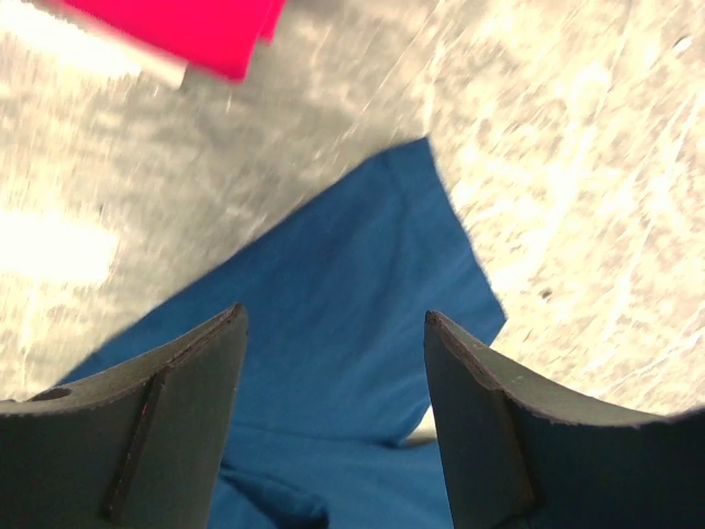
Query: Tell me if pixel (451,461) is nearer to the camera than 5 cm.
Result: Nope.
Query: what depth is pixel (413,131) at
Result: 23.9 cm.
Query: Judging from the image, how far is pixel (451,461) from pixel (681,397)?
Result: 49.9 cm.
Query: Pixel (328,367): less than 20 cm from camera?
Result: Nope.
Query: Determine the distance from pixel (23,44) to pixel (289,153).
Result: 11.2 cm.
